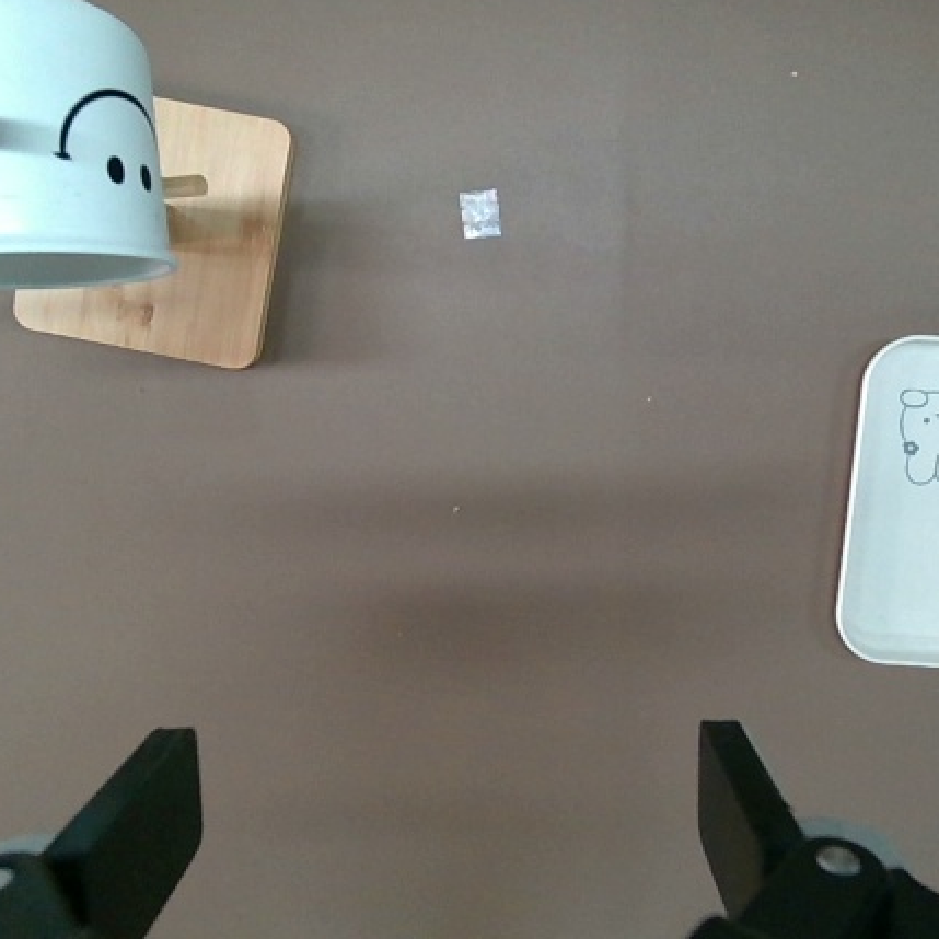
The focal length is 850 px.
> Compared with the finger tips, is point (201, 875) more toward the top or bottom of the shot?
bottom
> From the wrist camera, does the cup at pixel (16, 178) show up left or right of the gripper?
left
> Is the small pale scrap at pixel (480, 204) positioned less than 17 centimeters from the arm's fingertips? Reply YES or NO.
NO
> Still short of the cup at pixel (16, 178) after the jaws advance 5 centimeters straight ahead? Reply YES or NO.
YES
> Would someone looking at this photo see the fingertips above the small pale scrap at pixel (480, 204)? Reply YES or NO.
NO
